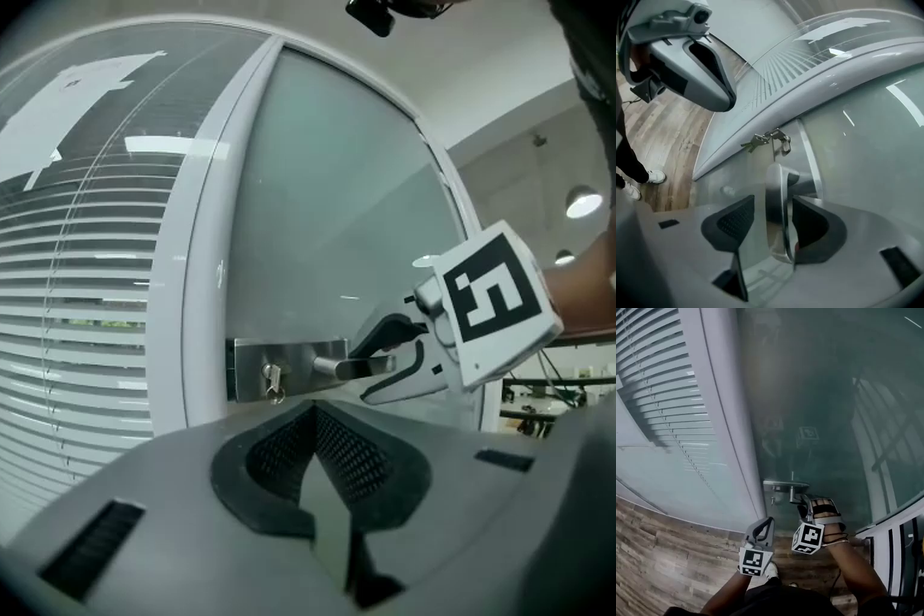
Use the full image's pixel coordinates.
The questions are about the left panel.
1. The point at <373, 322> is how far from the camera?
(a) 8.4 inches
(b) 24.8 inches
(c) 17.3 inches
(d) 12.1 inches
a
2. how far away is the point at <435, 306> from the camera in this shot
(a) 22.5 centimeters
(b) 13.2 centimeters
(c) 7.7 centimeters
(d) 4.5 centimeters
b
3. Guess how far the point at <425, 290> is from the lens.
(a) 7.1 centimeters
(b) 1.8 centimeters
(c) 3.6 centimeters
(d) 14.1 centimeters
d
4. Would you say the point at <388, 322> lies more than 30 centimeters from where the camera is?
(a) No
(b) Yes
a
